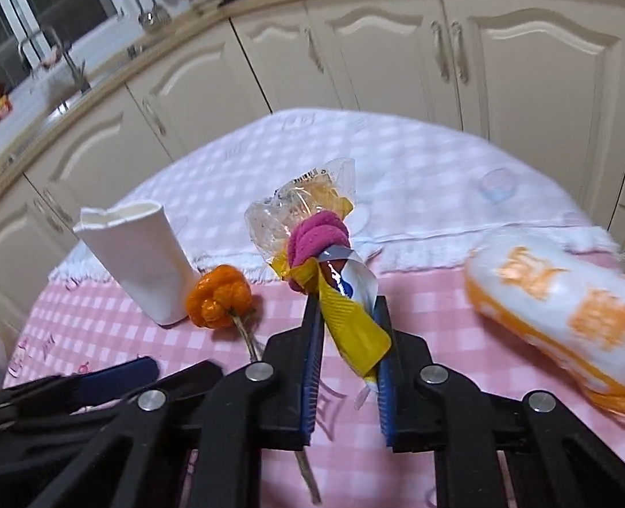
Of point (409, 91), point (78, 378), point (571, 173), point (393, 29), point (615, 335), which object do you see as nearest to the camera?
point (615, 335)

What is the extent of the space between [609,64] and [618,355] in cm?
59.3

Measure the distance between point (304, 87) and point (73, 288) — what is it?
96.1 cm

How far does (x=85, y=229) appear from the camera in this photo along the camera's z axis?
0.20 m

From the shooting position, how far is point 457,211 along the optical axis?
0.21 m

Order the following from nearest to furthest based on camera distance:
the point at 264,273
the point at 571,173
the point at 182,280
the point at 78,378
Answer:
the point at 78,378
the point at 182,280
the point at 264,273
the point at 571,173

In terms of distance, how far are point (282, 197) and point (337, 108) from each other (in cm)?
98.5

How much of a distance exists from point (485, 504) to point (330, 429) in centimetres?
12.6

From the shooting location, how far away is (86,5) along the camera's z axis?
1.10 metres

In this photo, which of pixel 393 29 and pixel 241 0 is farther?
pixel 241 0

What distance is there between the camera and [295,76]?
1.04 m

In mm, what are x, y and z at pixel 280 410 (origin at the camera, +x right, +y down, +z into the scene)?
(-8, 36, 75)

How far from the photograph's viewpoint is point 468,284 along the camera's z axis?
14.4cm

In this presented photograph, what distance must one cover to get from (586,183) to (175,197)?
0.78 metres

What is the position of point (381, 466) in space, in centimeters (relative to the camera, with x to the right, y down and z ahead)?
(2.9, 9.8, 13.8)

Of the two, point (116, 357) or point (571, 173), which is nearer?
point (116, 357)

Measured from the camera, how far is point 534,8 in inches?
15.97

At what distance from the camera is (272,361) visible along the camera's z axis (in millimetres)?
92

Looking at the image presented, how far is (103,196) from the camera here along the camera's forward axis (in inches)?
38.95

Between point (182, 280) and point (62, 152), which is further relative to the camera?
point (62, 152)

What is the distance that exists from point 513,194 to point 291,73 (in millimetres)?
1019

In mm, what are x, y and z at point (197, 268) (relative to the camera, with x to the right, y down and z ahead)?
(-90, 12, 267)

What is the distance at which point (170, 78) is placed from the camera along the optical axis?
3.254 ft
